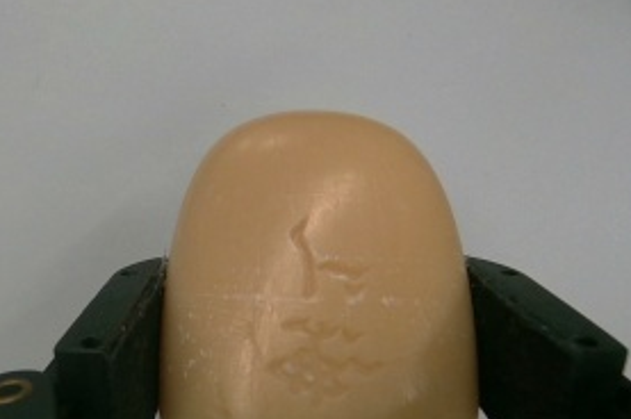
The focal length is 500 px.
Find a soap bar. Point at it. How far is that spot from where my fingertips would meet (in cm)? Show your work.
Where the fingertips would meet: at (302, 297), depth ~ 11.4 cm
Soap bar: at (317, 385), depth ~ 7.5 cm
Ahead = object depth - fingertip depth = 7.5 - 11.4 = -3.9 cm
Right of the fingertips ~ -0.1 cm
Down from the fingertips ~ 1.1 cm
Distance = sqrt(ahead**2 + right**2 + down**2) = sqrt((-3.9)**2 + (-0.1)**2 + 1.1**2) = 4.1 cm
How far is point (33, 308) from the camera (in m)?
0.167
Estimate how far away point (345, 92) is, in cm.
20.5
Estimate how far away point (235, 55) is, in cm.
21.4
